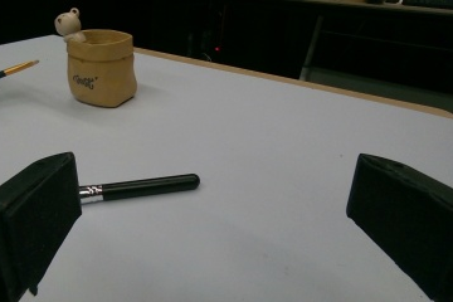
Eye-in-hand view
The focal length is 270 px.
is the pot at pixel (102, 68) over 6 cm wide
Yep

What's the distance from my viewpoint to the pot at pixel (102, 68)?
309 mm

